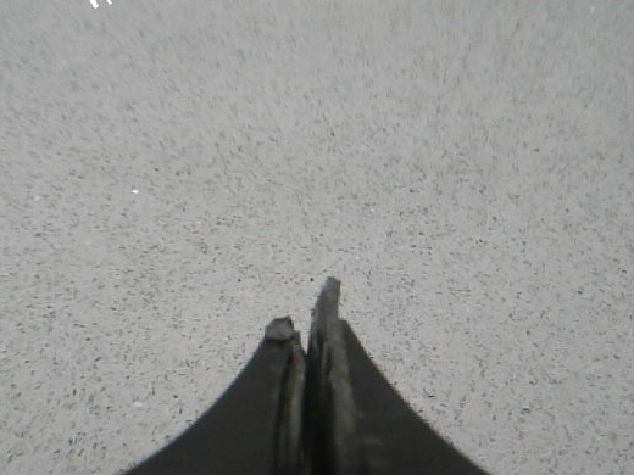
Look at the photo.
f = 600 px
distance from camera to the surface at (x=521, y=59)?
46.8 cm

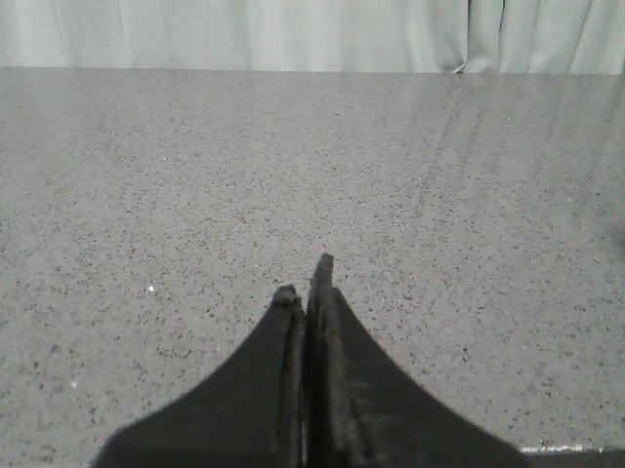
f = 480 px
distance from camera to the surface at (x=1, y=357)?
26.9 cm

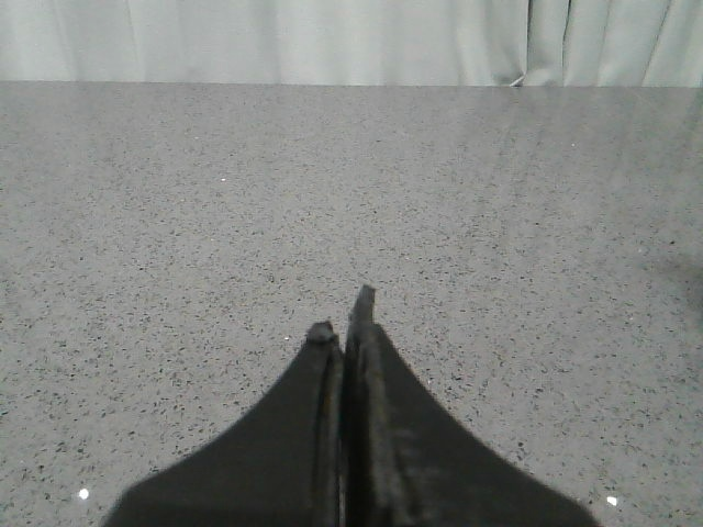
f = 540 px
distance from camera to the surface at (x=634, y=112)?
69.1 cm

